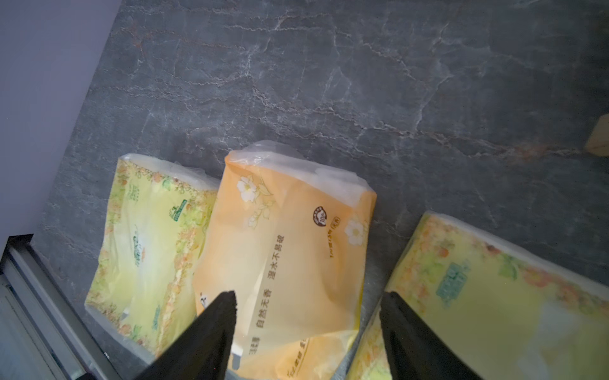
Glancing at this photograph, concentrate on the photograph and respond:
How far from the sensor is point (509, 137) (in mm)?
125

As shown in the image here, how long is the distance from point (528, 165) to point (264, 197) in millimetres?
150

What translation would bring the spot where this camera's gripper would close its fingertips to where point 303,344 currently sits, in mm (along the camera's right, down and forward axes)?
(-6, 21, 9)

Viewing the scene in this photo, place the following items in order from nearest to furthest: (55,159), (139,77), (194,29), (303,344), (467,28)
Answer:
(303,344)
(467,28)
(194,29)
(139,77)
(55,159)

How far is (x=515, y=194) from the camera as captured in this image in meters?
0.12

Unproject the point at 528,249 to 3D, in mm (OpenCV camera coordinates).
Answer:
(126, 33, 120)

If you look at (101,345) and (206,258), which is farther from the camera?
(101,345)

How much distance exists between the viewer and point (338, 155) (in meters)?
0.15

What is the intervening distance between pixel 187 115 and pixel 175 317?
159mm

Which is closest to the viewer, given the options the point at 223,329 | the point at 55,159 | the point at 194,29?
the point at 223,329

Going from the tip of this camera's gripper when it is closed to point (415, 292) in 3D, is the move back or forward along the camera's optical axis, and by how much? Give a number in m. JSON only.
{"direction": "forward", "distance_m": 0.020}

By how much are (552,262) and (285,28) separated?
227mm

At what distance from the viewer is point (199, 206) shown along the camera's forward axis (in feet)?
0.47

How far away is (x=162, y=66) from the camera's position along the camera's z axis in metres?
0.22

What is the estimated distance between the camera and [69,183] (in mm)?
262

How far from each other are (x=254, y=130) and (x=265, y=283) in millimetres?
119

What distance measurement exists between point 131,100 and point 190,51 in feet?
0.29

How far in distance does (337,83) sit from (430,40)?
0.06 m

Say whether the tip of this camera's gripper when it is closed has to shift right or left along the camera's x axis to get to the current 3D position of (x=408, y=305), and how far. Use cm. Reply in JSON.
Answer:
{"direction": "right", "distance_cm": 3.2}

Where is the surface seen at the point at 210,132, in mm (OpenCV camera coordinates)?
(-85, -45, 193)

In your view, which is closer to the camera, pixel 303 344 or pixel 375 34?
pixel 303 344

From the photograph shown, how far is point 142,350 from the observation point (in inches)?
6.05

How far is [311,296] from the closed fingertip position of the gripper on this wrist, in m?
0.008

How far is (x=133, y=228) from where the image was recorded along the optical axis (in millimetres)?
163

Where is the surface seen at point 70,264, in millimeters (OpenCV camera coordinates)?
(-276, 87, 251)

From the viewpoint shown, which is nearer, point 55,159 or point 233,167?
point 233,167

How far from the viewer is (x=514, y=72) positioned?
0.13 m
